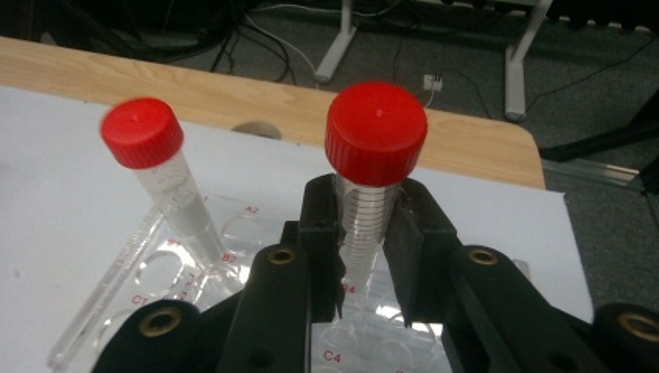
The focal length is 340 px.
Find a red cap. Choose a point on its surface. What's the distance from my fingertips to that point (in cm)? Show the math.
Where the fingertips would meet: at (355, 205), depth: about 11.2 cm
Red cap: at (376, 117), depth: about 5.7 cm
Ahead = object depth - fingertip depth = 5.7 - 11.2 = -5.5 cm
Right of the fingertips: about -0.1 cm
Down from the fingertips: about -1.8 cm
Straight-line distance = sqrt(ahead^2 + right^2 + down^2) = sqrt((-5.5)^2 + (-0.1)^2 + (-1.8)^2) = 5.8 cm
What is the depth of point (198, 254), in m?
0.14
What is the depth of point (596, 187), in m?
1.05
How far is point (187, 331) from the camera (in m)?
0.05
